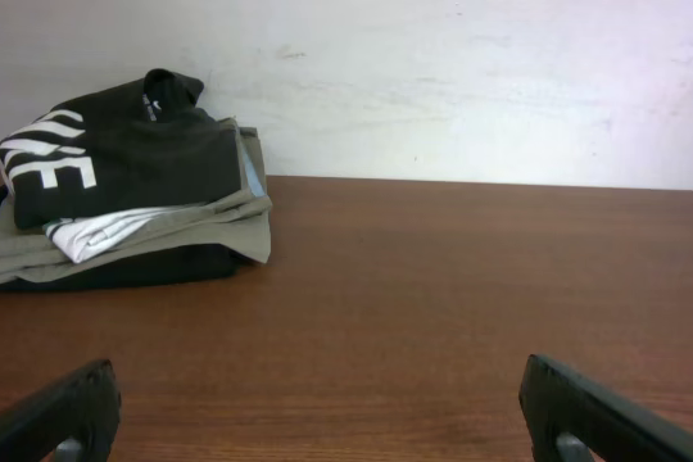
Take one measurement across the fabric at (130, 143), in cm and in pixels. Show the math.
True span ≈ 23.1 cm
Opposite edges: (0, 162), (233, 128)
Apparent span = √((233 - 0)² + (162 - 128)²) = 235 px
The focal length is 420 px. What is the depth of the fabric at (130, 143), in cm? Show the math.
Distance = focal length × true span / apparent span = 420 × 23.1 / 235 = 41.3 cm
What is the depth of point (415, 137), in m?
0.60
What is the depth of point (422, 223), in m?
0.52
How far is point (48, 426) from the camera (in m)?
0.07
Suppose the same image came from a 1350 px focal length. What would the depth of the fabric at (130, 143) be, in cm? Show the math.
Distance = focal length × true span / apparent span = 1350 × 23.1 / 235 = 132.7 cm
